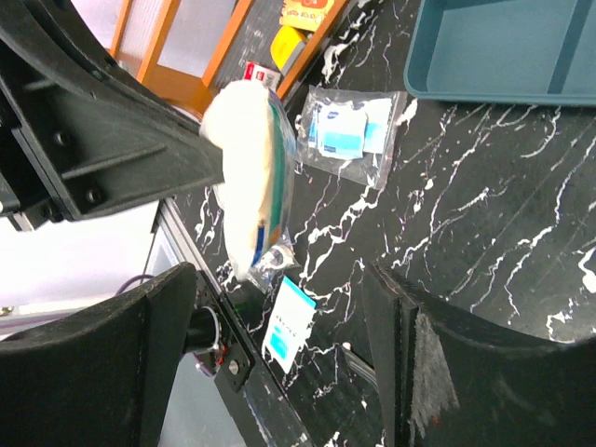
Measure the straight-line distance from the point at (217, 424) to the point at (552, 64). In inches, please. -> 23.8 inches
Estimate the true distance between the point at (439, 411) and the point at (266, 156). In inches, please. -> 4.2 inches
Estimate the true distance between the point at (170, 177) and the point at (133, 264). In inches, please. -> 27.6 inches
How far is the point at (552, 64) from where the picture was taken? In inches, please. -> 9.4 inches
